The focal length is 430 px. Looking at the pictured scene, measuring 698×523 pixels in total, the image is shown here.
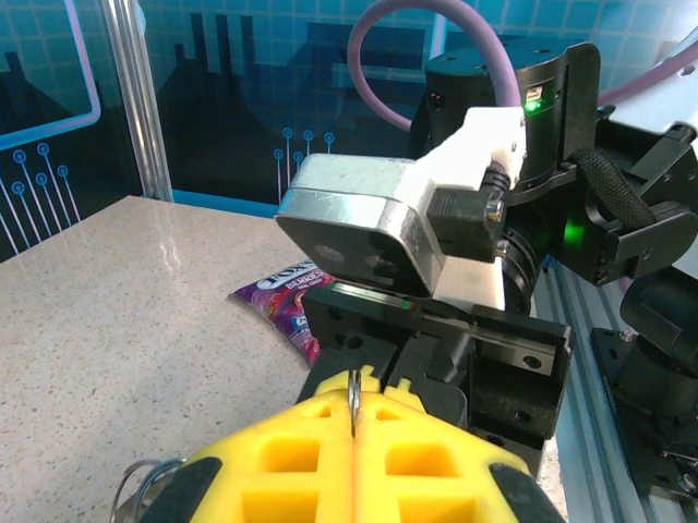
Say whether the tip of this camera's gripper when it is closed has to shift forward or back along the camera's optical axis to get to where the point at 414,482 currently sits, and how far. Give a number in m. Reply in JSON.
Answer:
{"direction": "back", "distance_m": 0.033}

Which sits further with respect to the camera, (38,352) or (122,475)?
(38,352)

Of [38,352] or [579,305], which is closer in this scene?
[38,352]

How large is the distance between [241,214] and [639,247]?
2.201ft

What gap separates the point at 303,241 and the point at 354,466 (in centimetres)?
7.1

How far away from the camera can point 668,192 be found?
0.675 feet

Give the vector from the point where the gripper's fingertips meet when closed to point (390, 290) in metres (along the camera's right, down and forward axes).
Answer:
(0.011, -0.025, 0.036)

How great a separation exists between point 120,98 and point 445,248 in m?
0.780

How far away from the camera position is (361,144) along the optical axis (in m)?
0.686

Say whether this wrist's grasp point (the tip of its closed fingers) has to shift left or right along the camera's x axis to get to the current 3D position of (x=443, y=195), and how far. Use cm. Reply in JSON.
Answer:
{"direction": "right", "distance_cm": 2.2}

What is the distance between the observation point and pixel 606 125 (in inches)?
9.26

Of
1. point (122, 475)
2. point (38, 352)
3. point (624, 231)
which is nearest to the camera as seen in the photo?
point (624, 231)

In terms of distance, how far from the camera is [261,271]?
22.86 inches

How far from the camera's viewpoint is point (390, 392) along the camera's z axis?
13.4cm

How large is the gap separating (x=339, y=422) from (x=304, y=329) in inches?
14.66

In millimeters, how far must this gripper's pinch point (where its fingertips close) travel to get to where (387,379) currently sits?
54

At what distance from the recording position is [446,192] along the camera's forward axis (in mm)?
107

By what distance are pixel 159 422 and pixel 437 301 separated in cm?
31.9

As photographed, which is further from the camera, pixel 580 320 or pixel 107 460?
pixel 580 320

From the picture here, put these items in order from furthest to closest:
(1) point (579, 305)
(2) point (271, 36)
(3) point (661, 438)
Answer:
(2) point (271, 36) → (1) point (579, 305) → (3) point (661, 438)

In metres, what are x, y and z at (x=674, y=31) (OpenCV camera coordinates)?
(0.379, -0.267, 0.490)

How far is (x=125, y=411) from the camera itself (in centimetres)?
37.8

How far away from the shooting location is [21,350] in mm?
437

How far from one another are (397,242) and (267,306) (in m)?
0.397

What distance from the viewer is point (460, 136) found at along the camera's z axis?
11.4cm

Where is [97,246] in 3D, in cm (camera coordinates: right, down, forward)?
(-37.0, -2.1, 62.0)

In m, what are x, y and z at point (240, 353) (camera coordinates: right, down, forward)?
(-0.114, 0.098, 0.446)
